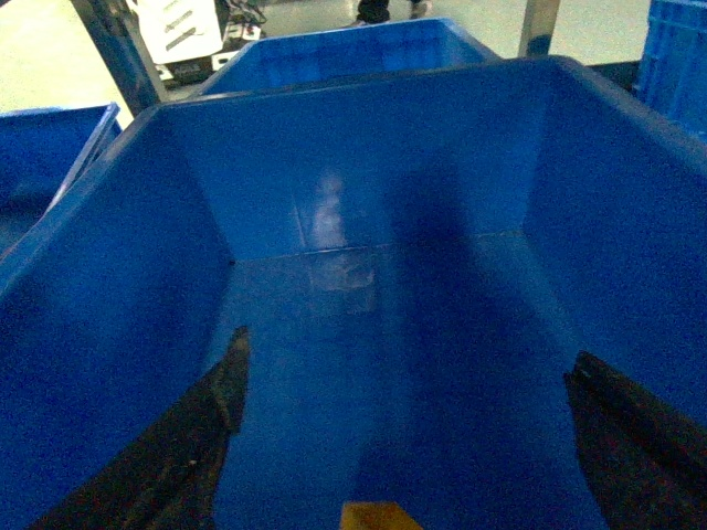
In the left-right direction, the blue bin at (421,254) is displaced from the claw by 52 millimetres to the right.
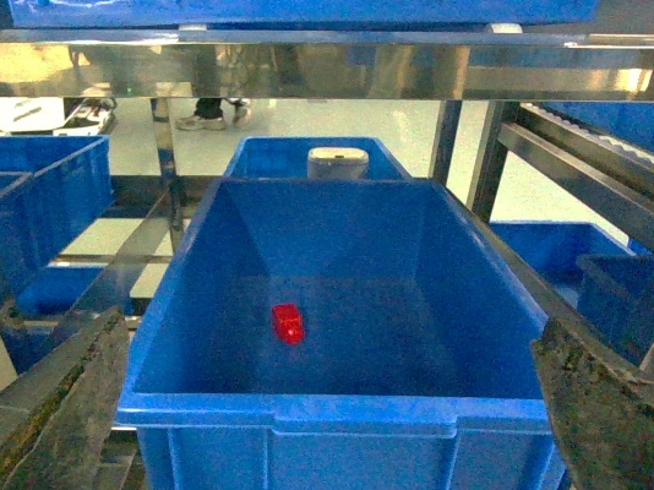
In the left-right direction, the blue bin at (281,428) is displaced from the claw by 14 millimetres to the left.
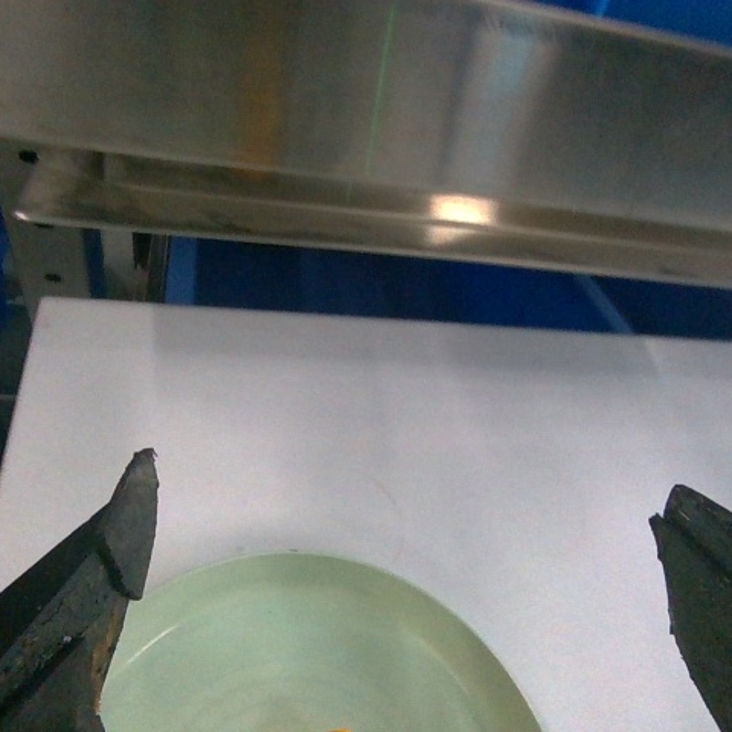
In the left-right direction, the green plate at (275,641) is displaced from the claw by 34 millimetres to the left.
